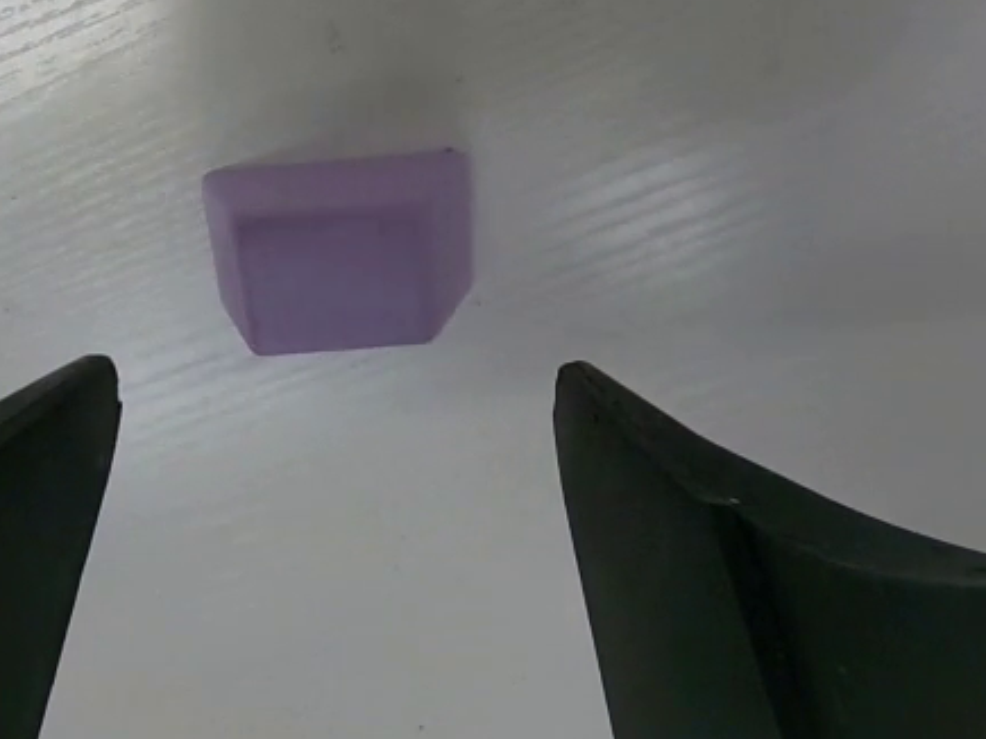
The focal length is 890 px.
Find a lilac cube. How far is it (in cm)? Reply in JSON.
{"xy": [341, 250], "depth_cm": 16.4}
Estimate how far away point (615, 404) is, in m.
0.120
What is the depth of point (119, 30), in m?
0.164
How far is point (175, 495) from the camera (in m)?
0.211
